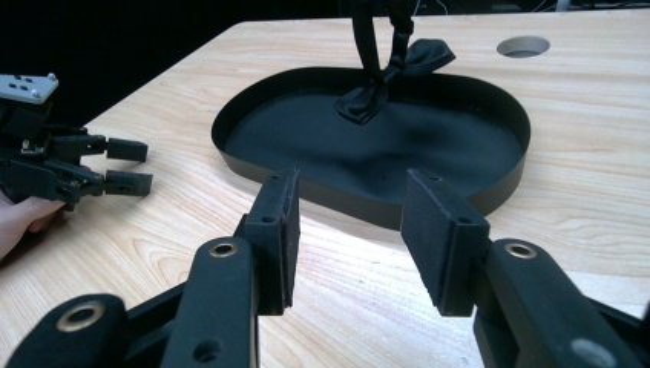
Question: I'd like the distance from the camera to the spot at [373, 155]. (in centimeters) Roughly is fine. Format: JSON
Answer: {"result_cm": 29}

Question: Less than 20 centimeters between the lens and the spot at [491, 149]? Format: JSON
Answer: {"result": false}

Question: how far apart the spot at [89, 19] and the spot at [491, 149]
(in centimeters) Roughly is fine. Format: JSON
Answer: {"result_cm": 107}

